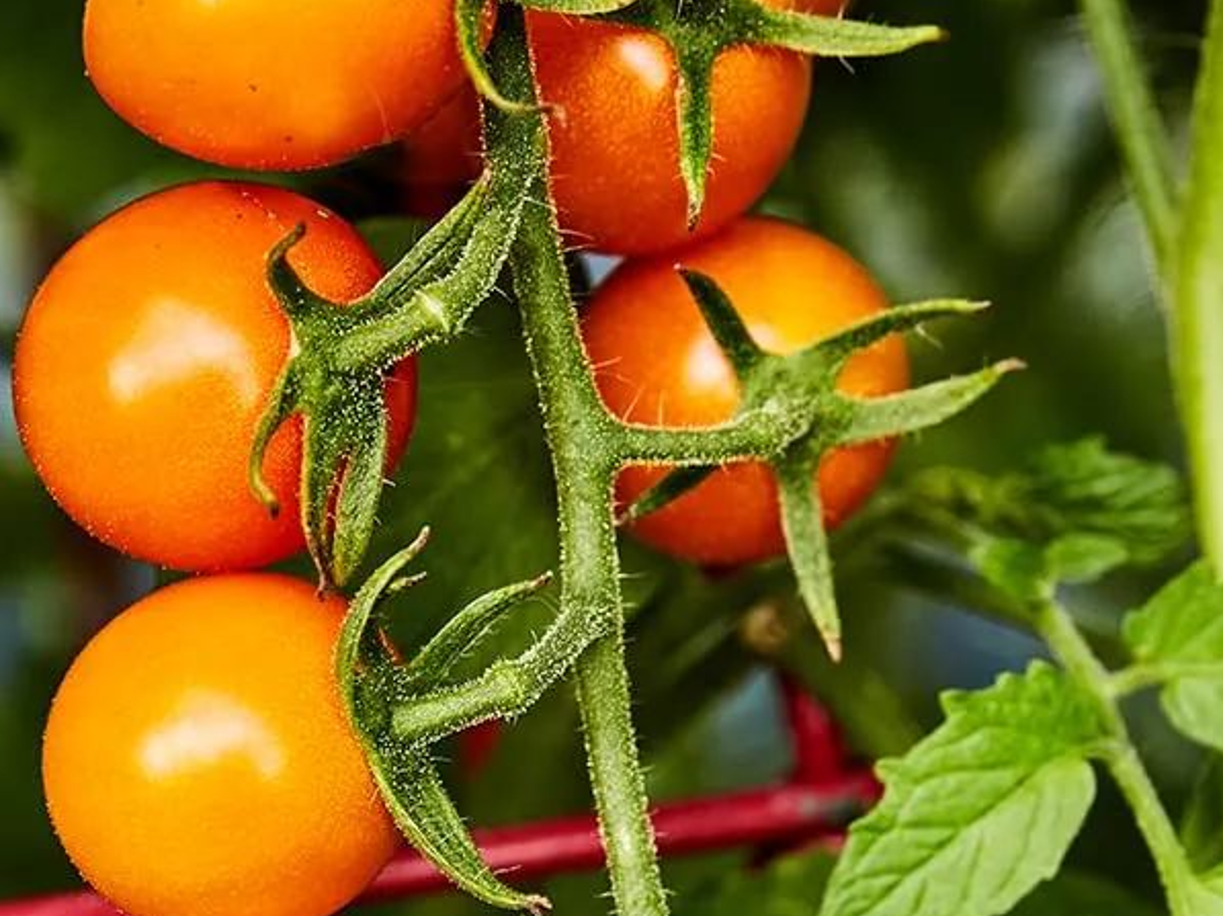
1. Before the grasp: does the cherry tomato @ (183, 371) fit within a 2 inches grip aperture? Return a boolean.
true
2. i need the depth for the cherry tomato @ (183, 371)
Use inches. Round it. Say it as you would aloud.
thirteen inches
